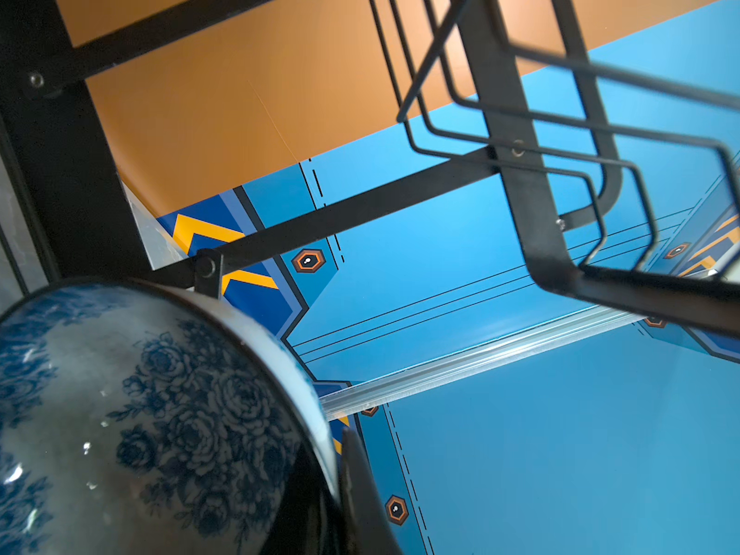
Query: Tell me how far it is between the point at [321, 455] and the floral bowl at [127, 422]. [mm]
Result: The distance is about 93 millimeters.
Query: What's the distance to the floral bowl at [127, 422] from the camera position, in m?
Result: The camera is 0.109 meters from the floral bowl at [127, 422].
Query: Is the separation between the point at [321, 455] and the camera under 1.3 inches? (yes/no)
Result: No.
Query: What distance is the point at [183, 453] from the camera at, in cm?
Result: Maybe 11.8 centimeters.
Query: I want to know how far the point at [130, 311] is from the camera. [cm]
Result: 9.1 centimeters from the camera.
